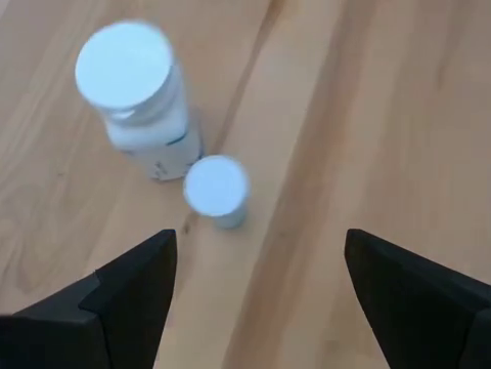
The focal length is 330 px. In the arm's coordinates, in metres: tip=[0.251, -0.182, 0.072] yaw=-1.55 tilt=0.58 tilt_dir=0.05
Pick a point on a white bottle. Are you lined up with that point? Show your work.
White bottle: pixel (128, 72)
Spot straight below the gripper: (249, 254)
Gap right in the picture ≈ -0.049 m
Gap up in the picture ≈ 0.066 m
Picture right, in the arm's axes = (cos(yaw), sin(yaw)) = (cos(-1.55), sin(-1.55)) = (0.021, -1.000)
Picture up, in the arm's axes = (-sin(yaw), cos(yaw)) = (1.000, 0.021)
Move = gap right * picture right + gap up * picture up = -0.049 * (0.021, -1.000) + 0.066 * (1.000, 0.021) = (0.065, 0.050) m
Target = tip + move = (0.251, -0.182) + (0.065, 0.050) = (0.316, -0.132) m
Distance to move = sqrt(0.065^2 + 0.050^2) = 0.082 m
Lined up (within 0.02 m)? 0.082 >= 0.02, so no
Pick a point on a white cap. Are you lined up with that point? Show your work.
White cap: pixel (217, 183)
Spot straight below the gripper: (249, 254)
Gap right in the picture ≈ -0.015 m
Gap up in the picture ≈ 0.026 m
Picture right, in the arm's axes = (cos(yaw), sin(yaw)) = (cos(-1.55), sin(-1.55)) = (0.021, -1.000)
Picture up, in the arm's axes = (-sin(yaw), cos(yaw)) = (1.000, 0.021)
Move = gap right * picture right + gap up * picture up = -0.015 * (0.021, -1.000) + 0.026 * (1.000, 0.021) = (0.026, 0.016) m
Target = tip + move = (0.251, -0.182) + (0.026, 0.016) = (0.277, -0.166) m
Distance to move = sqrt(0.026^2 + 0.016^2) = 0.031 m
Lined up (within 0.02 m)? 0.031 >= 0.02, so no
